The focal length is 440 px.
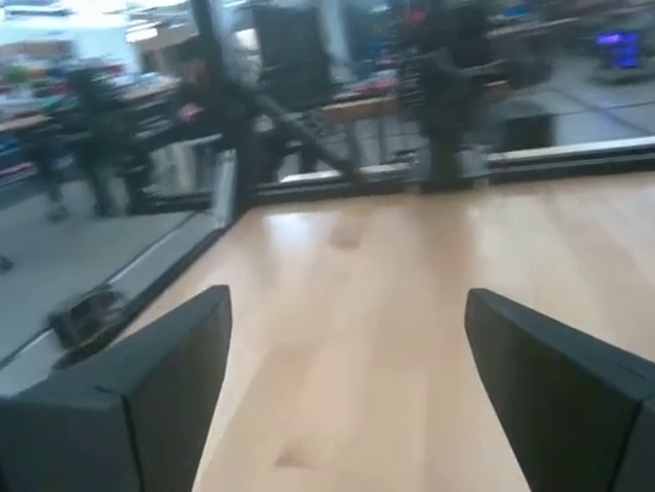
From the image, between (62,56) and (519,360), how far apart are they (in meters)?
4.584

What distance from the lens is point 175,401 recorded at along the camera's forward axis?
0.071 metres

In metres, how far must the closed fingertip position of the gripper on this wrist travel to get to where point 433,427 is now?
0.227

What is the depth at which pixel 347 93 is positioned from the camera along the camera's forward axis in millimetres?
2079

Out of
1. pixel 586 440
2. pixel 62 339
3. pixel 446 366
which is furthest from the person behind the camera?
pixel 62 339

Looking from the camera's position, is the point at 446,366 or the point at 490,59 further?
the point at 490,59

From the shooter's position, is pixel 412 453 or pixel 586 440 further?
pixel 412 453

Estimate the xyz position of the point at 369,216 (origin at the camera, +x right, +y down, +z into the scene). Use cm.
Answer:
(6.3, -4.5, 68.1)

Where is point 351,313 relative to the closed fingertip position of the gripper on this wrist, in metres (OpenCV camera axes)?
(0.018, 0.050, 0.339)

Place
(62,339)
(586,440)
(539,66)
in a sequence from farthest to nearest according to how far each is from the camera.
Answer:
(539,66), (62,339), (586,440)

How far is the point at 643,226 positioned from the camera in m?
0.510

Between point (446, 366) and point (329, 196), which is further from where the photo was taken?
point (329, 196)

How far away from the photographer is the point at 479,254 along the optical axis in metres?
0.513

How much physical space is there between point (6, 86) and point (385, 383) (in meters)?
4.328

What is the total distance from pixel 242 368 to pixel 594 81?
5.270 meters

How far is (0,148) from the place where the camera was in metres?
3.370

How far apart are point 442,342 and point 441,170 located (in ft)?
1.289

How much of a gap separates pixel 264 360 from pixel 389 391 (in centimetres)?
12.2

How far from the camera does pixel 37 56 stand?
358.3cm

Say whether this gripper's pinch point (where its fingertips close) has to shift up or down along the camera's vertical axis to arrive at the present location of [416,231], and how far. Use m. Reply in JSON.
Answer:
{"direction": "up", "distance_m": 0.037}

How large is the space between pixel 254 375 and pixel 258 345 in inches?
1.79

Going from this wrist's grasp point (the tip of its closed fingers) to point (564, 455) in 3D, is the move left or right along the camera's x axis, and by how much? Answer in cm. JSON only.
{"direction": "right", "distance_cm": 3.4}

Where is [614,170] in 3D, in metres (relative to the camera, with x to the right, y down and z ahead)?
(0.428, -0.113, 0.674)

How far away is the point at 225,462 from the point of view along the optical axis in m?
0.294

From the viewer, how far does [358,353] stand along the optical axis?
1.280 feet

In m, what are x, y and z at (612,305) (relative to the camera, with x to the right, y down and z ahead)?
(0.248, 0.052, 0.395)

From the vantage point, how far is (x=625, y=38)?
170.97 inches
